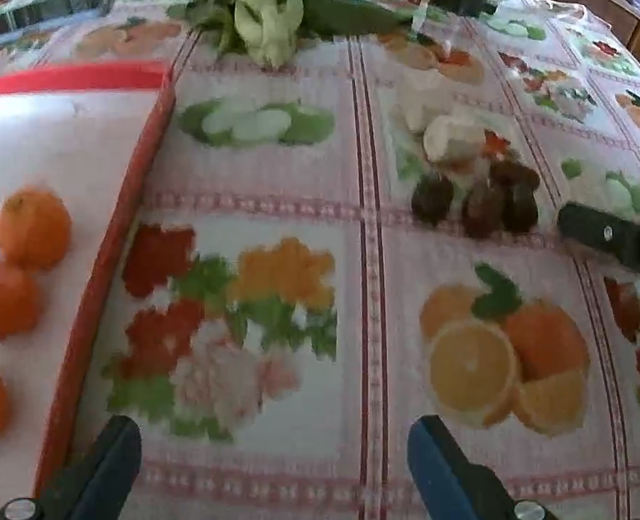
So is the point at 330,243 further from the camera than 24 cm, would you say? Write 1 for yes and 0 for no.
0
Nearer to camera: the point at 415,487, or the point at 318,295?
point at 415,487
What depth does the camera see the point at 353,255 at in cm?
18.9
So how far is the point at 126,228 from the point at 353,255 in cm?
9.8
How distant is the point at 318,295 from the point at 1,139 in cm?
21.4
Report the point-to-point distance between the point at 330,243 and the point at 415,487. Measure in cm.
10.7
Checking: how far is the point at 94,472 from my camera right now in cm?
7.6
